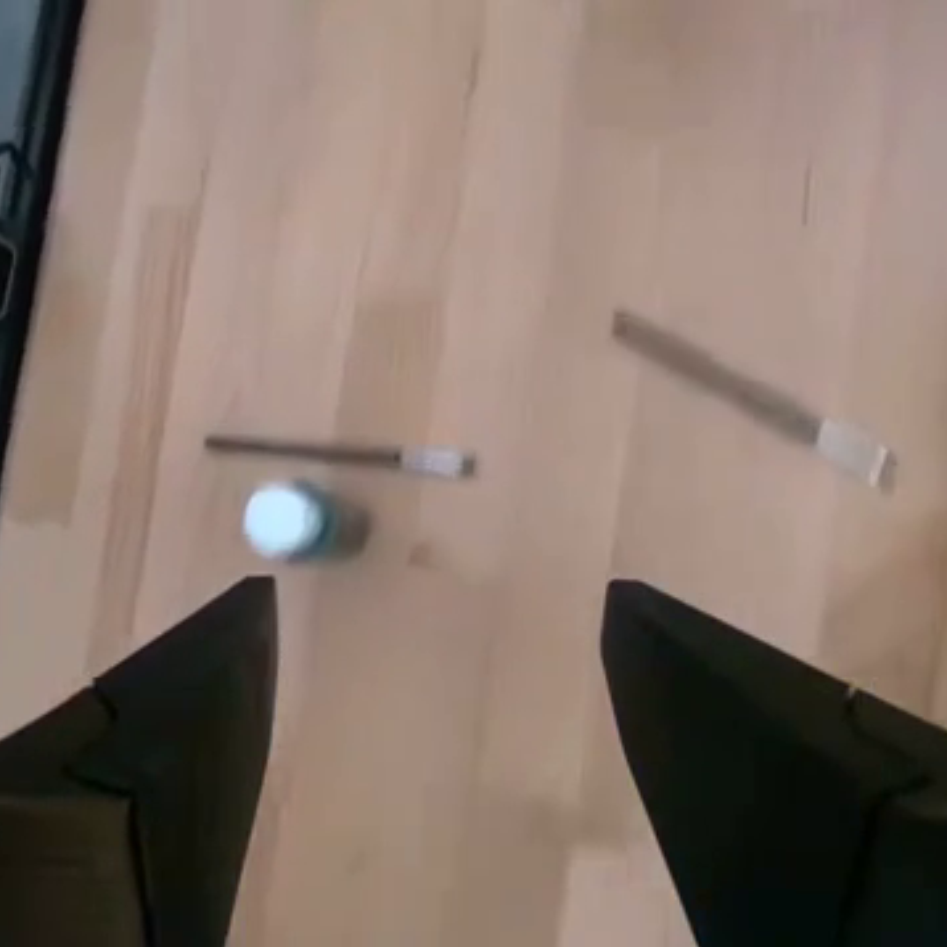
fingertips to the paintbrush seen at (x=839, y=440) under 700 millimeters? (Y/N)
Y
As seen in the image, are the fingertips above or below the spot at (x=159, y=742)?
above
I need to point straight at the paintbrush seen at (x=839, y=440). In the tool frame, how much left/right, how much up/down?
right by 201 millimeters / down by 67 millimeters
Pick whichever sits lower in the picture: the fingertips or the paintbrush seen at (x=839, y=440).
the fingertips
